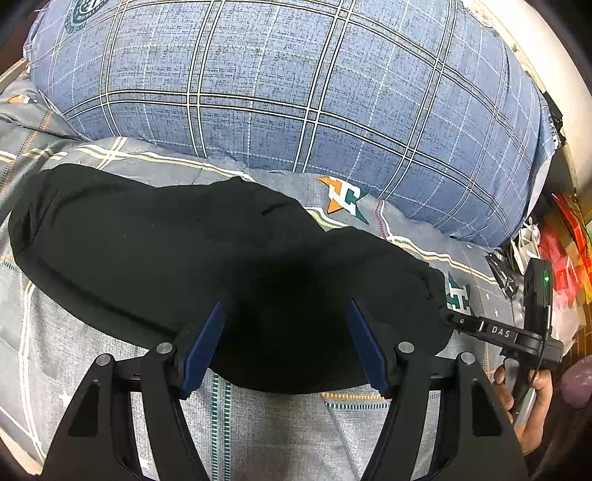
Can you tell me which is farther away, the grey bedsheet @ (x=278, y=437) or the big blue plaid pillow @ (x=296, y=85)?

the big blue plaid pillow

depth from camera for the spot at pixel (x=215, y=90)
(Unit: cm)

22.9 centimetres

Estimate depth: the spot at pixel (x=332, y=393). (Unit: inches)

6.4 inches

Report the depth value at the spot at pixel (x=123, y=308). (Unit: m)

0.142 metres

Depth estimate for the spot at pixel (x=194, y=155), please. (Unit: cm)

30.8 centimetres

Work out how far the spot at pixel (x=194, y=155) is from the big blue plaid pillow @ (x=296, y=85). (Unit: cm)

18.1 centimetres

